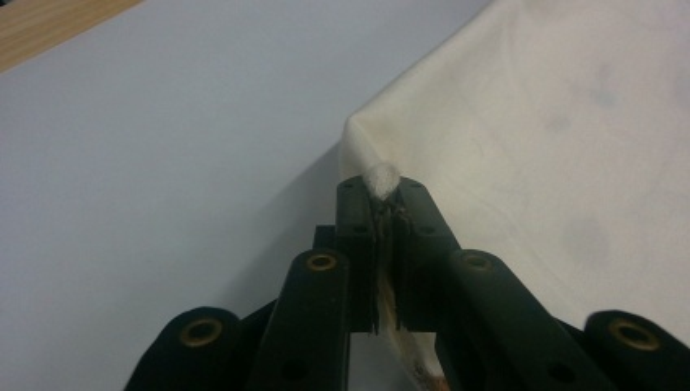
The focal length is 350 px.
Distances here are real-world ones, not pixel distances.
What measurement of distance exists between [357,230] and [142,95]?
0.160 m

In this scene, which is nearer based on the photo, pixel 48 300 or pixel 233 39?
pixel 48 300

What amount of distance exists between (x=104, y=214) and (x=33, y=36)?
17.6cm

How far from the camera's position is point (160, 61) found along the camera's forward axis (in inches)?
7.68

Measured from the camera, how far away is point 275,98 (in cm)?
18.3

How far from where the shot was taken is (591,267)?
0.142m

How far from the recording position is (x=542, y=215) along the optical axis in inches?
5.92

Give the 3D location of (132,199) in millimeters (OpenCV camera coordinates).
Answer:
(-93, 2, 154)

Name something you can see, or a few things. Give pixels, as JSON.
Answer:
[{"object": "cream cloth", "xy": [519, 123]}]

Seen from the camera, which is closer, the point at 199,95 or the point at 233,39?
the point at 199,95

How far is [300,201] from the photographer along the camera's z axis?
0.508 ft

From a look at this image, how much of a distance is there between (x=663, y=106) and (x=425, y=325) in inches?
7.79

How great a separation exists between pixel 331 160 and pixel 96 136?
115mm

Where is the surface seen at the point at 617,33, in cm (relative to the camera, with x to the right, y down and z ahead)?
(16.4, -9.8, 21.2)

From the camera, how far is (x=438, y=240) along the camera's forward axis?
78 mm

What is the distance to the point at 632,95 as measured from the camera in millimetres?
189

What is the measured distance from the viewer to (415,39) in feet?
0.680

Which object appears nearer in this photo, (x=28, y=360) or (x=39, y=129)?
(x=28, y=360)
